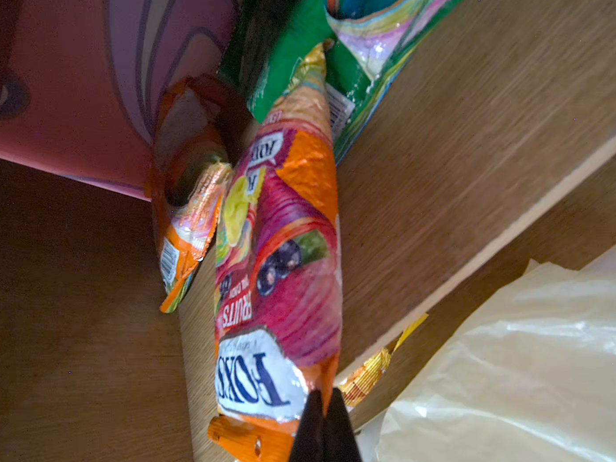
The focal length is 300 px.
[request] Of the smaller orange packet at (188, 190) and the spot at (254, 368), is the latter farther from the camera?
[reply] Nope.
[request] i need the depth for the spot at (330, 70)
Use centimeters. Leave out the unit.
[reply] 14.2
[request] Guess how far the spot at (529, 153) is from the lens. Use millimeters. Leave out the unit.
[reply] 93
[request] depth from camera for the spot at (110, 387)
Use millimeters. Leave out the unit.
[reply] 196
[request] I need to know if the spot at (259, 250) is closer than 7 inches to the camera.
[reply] Yep.
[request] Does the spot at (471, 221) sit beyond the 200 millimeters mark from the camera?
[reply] Nope.
